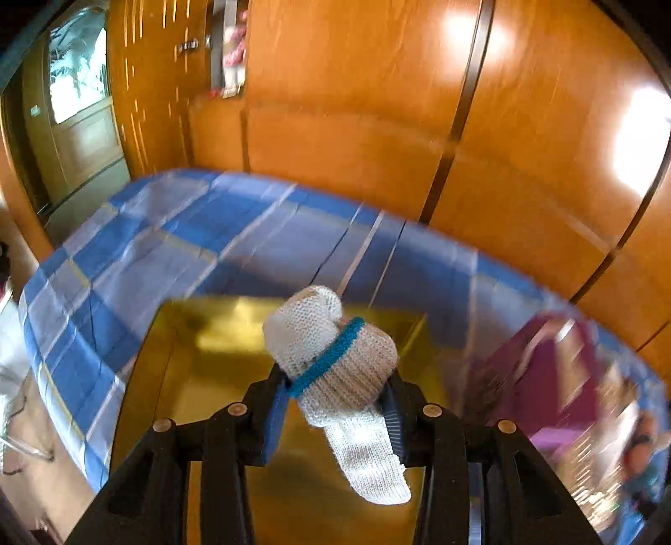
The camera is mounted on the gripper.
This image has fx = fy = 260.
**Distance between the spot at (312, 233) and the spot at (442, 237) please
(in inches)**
I'd say 9 in.

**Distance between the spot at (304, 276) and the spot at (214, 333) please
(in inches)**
I'd say 5 in.

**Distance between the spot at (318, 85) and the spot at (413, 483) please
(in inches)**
I'd say 21 in.

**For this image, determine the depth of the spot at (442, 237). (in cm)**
Around 40 cm.

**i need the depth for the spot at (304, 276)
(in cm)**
Somewhere near 32 cm.

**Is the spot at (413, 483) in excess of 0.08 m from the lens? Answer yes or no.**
Yes.

